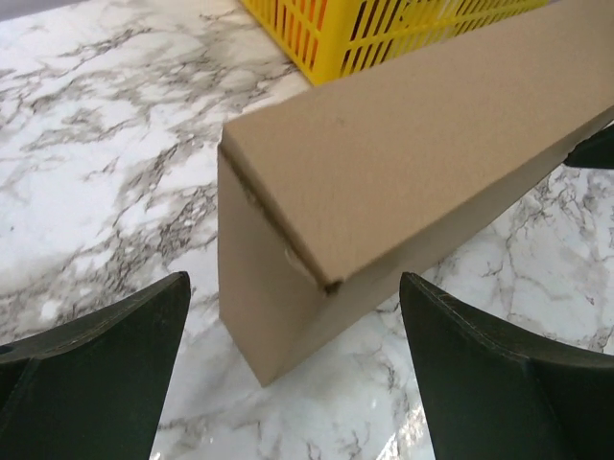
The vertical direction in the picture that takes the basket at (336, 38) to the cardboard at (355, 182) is down.
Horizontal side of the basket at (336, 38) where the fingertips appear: left
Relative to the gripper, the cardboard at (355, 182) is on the right.
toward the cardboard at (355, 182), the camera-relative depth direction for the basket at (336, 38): closer
